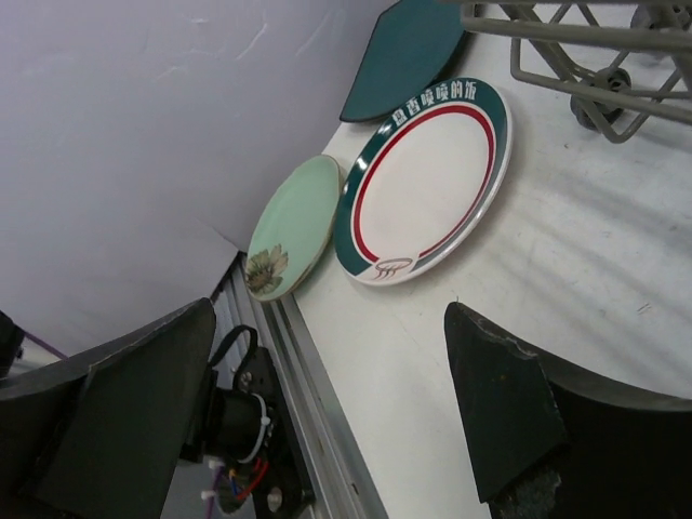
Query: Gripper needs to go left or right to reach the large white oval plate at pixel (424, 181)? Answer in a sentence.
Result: In the photo, the large white oval plate is found to the right of the gripper.
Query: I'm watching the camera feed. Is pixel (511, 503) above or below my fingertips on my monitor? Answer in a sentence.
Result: In the picture, pixel (511, 503) is below the fingertips.
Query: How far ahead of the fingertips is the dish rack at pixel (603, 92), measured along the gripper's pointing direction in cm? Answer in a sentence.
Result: To be level with the dish rack, the gripper must still advance 8.2 cm.
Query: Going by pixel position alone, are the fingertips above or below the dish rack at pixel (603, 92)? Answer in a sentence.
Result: In the camera image, the fingertips are below the dish rack at pixel (603, 92).
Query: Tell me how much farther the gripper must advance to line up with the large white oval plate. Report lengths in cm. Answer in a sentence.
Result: The gripper's remaining advance to be level with the large white oval plate is 22.0 cm.
